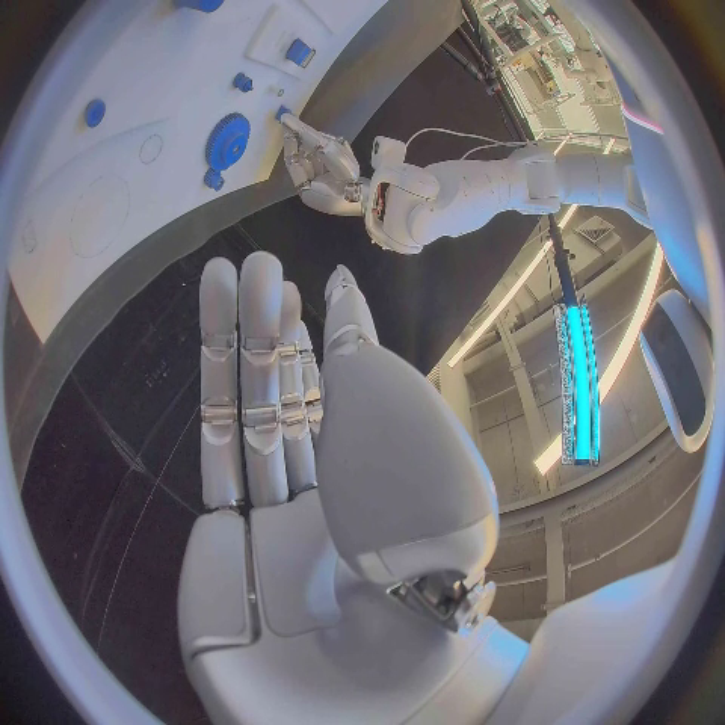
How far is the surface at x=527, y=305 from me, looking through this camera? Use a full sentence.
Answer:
Measured from the camera, the surface at x=527, y=305 is 238.8 cm away.
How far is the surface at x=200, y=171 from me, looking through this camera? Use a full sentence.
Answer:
Measured from the camera, the surface at x=200, y=171 is 15.7 cm away.
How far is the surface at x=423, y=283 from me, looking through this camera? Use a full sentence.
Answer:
Measured from the camera, the surface at x=423, y=283 is 113.7 cm away.
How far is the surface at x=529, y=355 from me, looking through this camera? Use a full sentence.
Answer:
Measured from the camera, the surface at x=529, y=355 is 226.8 cm away.
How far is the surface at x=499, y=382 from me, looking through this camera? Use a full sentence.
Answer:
Measured from the camera, the surface at x=499, y=382 is 246.5 cm away.
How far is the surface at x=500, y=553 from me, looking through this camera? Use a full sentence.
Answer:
Measured from the camera, the surface at x=500, y=553 is 141.8 cm away.
